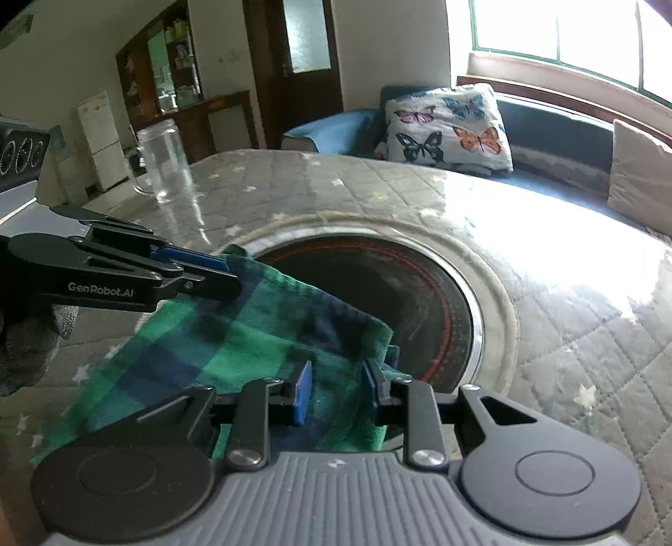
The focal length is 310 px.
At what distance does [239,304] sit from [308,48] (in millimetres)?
2808

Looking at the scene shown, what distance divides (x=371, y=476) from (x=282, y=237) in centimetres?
31.5

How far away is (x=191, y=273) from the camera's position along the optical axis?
0.175 metres

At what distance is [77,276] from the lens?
10.5 cm

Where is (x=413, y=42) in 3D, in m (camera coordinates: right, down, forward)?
(0.461, -1.510, 1.406)

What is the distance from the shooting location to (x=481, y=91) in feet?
3.991

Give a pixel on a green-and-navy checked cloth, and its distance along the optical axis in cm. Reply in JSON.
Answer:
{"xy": [235, 349], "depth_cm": 19.1}

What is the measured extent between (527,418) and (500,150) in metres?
1.540

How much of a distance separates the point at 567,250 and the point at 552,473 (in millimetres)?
328

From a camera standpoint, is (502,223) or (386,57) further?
(386,57)

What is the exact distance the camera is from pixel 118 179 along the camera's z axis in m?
3.384

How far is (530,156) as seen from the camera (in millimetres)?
1311

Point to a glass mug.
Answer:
[164,164]

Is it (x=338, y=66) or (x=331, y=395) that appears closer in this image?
(x=331, y=395)

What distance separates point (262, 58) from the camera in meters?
2.058

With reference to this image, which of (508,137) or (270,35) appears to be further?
(270,35)

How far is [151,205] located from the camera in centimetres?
49.6

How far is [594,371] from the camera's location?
6.57 inches

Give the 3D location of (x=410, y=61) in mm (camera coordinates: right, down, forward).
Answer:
(450, -1417, 1502)
